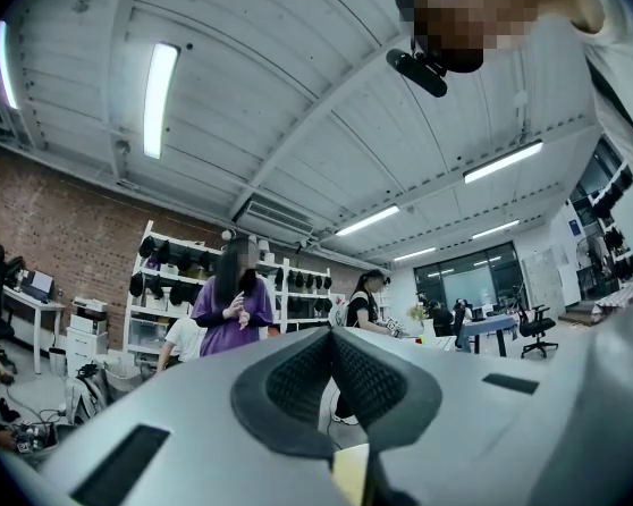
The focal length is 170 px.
In this picture, how far from the camera is the surface at (186, 192)?
A: 2.45 m
B: 3.79 m
Answer: A
In this picture, how far from the camera is the surface at (427, 226)?
A: 3.55 m
B: 5.83 m
Answer: A
In this picture, how far from the camera is the surface at (207, 167)?
A: 0.65 m
B: 3.30 m
C: 1.12 m
D: 1.92 m
Answer: D
In this picture, how far from the camera is the surface at (296, 281)?
A: 0.65 m
B: 1.76 m
C: 2.89 m
D: 1.07 m
Answer: C
